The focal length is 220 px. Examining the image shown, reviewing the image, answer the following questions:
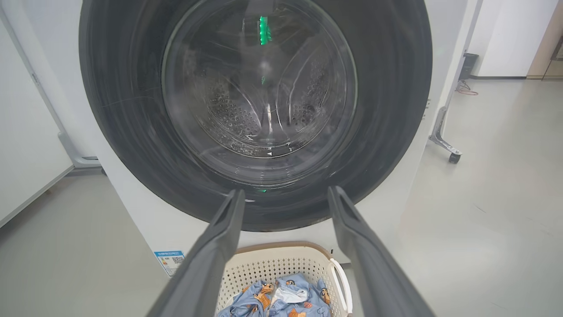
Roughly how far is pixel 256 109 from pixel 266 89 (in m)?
0.039

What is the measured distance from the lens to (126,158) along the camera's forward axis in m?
0.338

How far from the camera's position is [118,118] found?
1.007 ft

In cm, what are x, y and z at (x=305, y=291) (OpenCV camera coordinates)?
(5.5, 27.0, 47.2)

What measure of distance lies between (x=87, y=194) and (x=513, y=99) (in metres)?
3.207

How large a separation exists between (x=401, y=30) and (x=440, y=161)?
0.993 m

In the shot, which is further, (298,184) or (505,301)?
(505,301)

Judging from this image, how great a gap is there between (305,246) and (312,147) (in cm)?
23.7

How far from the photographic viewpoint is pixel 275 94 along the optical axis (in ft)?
1.219

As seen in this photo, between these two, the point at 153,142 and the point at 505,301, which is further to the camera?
the point at 505,301

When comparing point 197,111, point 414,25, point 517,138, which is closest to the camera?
point 414,25

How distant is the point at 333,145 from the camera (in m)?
0.387

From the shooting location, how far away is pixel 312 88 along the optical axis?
0.361 metres

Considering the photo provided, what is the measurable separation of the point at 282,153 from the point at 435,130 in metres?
1.064

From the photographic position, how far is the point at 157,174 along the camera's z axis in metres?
0.361

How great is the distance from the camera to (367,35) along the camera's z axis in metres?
0.276

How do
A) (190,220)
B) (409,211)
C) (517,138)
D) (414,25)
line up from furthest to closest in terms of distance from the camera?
1. (517,138)
2. (409,211)
3. (190,220)
4. (414,25)

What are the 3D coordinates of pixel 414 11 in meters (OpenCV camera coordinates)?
(0.154, -0.181, 0.238)

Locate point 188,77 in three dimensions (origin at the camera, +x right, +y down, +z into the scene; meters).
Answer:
(-0.141, -0.140, 0.328)

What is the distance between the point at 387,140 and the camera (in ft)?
1.127

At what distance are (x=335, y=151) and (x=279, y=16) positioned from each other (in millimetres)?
224

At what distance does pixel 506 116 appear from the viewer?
1509 mm

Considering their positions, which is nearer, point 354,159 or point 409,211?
point 354,159
